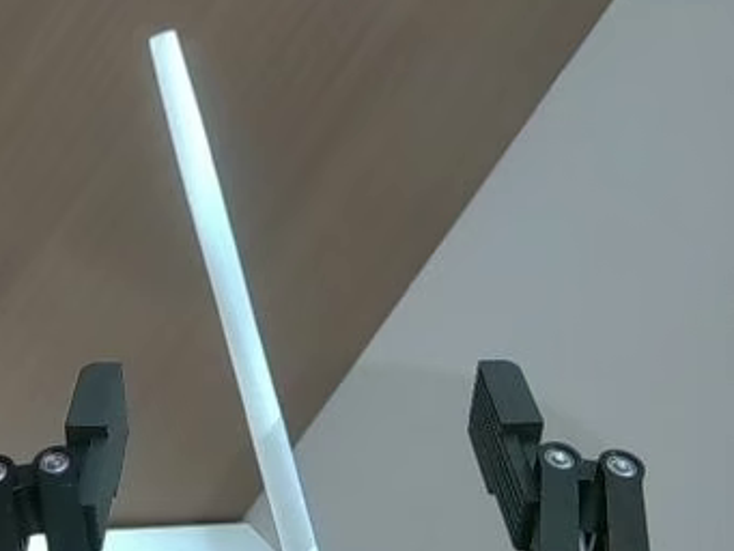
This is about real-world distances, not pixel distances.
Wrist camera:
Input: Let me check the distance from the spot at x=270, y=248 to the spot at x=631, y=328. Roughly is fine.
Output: 291 mm
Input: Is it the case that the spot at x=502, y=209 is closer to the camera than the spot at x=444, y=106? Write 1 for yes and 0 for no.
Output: 0
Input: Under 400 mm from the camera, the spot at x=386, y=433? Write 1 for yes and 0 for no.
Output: 0
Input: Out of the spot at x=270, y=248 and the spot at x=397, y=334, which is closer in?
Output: the spot at x=270, y=248
